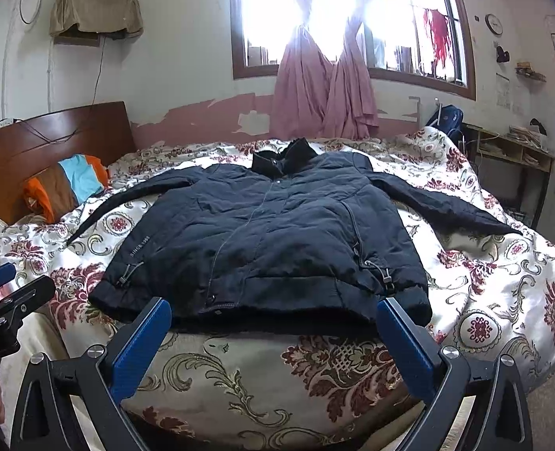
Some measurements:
**Relative to the camera, is the point at (380, 249) farther off than the point at (348, 35)?**
no

**distance from the point at (370, 149) to the point at (380, 249)? No need to be exact.**
1.00 m

**Need the farther of the point at (280, 162) and the point at (370, 149) from the camera.**
the point at (370, 149)

**Depth reading at the point at (358, 107)? No need to be exact.**
1.30 m

**How long would a straight line from the point at (348, 35) to the point at (358, 107) be? No need to be exact.**
0.52 m

